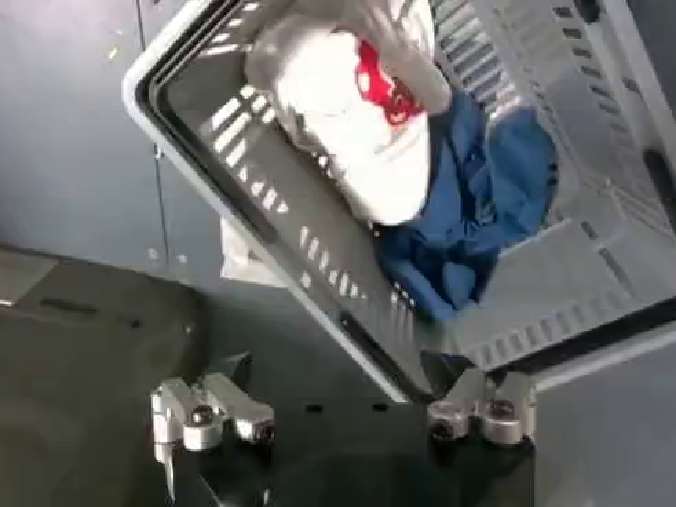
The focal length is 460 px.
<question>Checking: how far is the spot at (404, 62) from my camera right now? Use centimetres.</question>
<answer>The camera is 36.4 cm from the spot at (404, 62).</answer>
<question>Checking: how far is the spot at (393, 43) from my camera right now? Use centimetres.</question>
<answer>It's about 36.0 cm away.</answer>
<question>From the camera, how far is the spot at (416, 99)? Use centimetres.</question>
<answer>It's about 37.6 cm away.</answer>
